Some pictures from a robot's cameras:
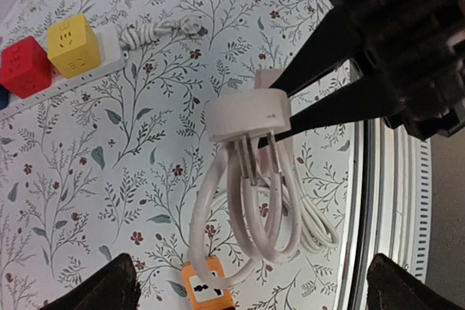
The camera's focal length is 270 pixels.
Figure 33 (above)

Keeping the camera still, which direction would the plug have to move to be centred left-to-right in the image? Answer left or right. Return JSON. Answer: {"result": "right"}
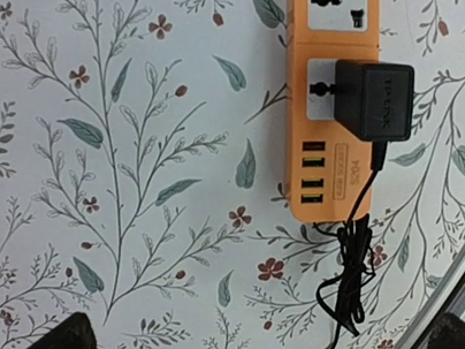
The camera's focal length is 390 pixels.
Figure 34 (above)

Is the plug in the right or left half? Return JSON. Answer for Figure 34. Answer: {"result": "right"}
